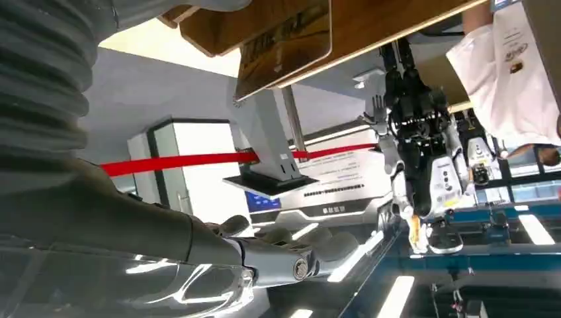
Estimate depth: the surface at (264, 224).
871.6 cm.
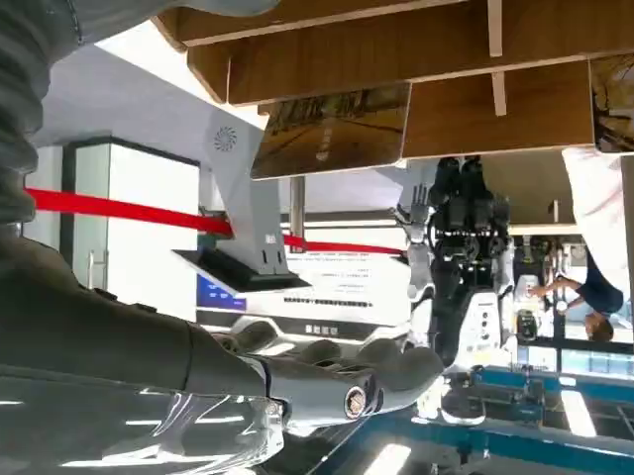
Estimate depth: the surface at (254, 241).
143.8 cm.
